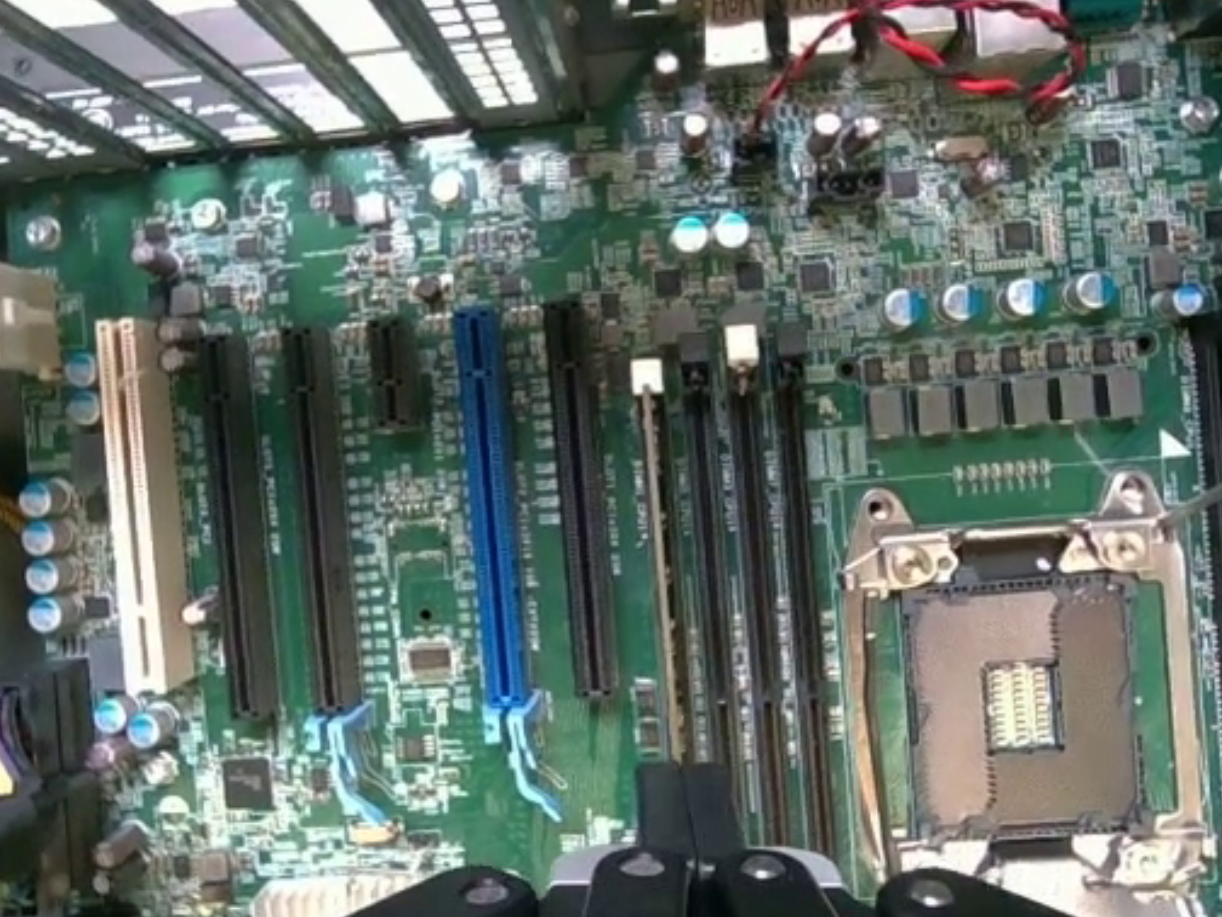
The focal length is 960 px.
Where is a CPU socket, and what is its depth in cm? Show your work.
Pixel: (1019, 692)
Opposite edges: (849, 727), (1198, 704)
Size in the image = √((1198 - 849)² + (727 - 704)²) = 350 px
Real size ≈ 7.8 cm
Depth = focal length × real size / size in the image = 960 × 7.8 / 350 = 21.4 cm
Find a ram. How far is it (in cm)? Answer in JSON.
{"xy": [667, 573], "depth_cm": 21.4}
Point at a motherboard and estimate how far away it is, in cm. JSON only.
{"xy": [995, 255], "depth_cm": 21.6}
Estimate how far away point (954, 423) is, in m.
0.215
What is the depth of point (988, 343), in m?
0.216
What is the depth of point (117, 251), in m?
0.231
